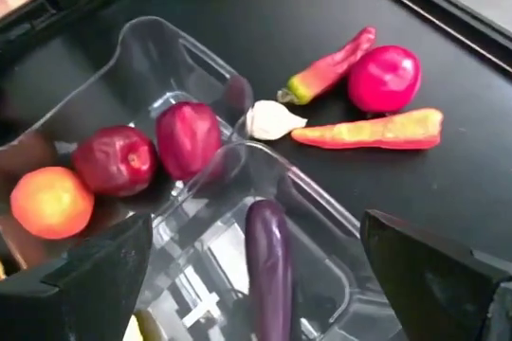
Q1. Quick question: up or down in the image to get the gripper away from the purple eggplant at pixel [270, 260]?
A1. Up

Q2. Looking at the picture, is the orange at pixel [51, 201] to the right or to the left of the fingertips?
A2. Left

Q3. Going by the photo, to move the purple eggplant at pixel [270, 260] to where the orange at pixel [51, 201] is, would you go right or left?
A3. Left

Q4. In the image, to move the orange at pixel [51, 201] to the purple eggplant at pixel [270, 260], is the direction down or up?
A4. Down

